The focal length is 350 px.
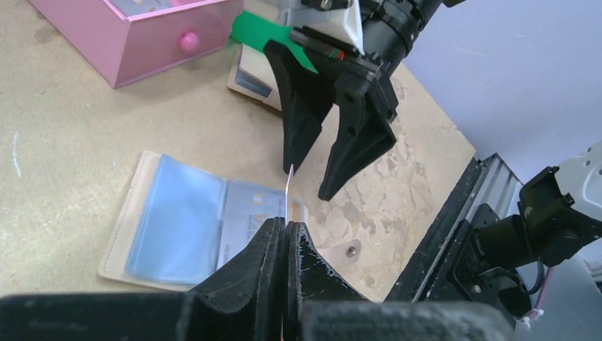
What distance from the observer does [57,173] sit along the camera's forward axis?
0.787 ft

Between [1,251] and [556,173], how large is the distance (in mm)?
498

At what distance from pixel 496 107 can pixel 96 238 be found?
70.1 cm

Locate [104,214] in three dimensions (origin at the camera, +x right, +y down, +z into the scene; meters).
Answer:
(-0.139, 0.031, 0.244)

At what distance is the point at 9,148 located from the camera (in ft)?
0.759

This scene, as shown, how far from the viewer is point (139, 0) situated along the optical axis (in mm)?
363

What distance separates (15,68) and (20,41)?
0.095ft

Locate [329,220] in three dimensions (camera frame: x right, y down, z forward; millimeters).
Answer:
(30, 52, 360)

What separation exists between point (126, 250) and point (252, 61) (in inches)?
8.92

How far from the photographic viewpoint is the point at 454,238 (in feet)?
1.528

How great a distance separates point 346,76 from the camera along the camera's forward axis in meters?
0.222

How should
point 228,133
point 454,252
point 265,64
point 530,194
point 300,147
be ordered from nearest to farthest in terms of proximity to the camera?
point 300,147
point 228,133
point 265,64
point 530,194
point 454,252

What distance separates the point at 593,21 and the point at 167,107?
2.132ft

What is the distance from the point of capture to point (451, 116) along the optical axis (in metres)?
0.724

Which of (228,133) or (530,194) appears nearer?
(228,133)

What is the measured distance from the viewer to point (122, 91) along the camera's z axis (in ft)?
0.992

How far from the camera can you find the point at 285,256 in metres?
0.100

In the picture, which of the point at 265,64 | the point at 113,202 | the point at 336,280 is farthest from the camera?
the point at 265,64

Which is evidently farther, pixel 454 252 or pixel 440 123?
pixel 440 123

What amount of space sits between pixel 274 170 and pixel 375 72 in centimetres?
16.7

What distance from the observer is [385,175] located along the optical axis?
1.496ft

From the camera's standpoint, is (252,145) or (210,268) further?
(252,145)

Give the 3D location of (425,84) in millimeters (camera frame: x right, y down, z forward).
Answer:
(266, -185, 731)
